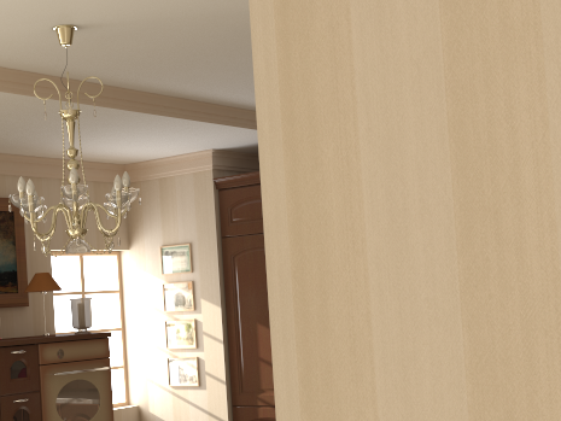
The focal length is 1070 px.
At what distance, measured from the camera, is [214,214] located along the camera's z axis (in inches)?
279

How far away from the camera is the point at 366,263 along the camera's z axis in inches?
69.6

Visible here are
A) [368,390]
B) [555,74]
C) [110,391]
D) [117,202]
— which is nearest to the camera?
[555,74]

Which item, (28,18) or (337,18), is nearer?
(337,18)

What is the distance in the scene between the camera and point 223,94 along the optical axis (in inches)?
228

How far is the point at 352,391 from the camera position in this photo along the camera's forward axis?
69.8 inches

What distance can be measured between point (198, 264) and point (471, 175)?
5.56 m

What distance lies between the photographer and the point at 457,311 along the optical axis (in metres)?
1.68

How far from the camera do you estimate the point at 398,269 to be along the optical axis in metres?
1.74

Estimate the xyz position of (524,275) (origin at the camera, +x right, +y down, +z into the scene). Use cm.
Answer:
(36, 10, 162)

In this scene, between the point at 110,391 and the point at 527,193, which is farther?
the point at 110,391

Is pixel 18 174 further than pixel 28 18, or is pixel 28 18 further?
pixel 18 174

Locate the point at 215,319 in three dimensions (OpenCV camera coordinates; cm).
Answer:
(-43, 72, 706)

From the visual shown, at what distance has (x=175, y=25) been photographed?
4.31m

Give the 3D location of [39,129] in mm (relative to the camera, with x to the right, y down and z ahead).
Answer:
(-1327, -447, 5826)

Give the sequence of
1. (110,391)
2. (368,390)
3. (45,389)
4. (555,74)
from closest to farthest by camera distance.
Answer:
(555,74) → (368,390) → (45,389) → (110,391)

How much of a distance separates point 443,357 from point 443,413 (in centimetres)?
9

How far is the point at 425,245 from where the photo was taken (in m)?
1.71

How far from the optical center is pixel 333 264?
1804 mm

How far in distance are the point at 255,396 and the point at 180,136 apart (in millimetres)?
1761

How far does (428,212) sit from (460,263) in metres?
0.09

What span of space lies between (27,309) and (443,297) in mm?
5312

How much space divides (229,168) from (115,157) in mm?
776
